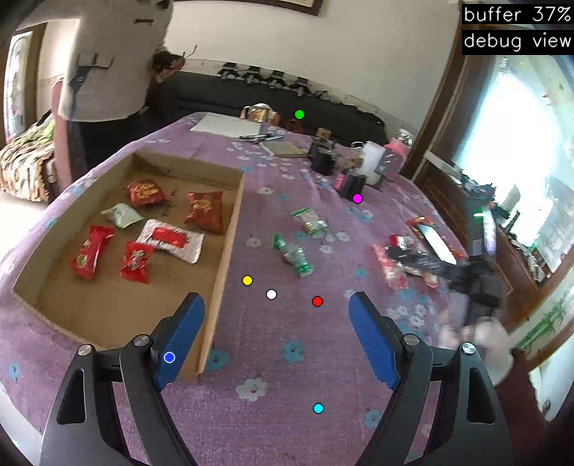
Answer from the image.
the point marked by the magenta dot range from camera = 0.445 meters
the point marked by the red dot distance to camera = 0.239 meters
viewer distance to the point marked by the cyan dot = 0.146 meters
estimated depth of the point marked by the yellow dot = 0.234 meters
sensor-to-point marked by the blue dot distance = 0.066 meters
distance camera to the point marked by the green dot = 1.355 meters
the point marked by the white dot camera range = 0.229 meters
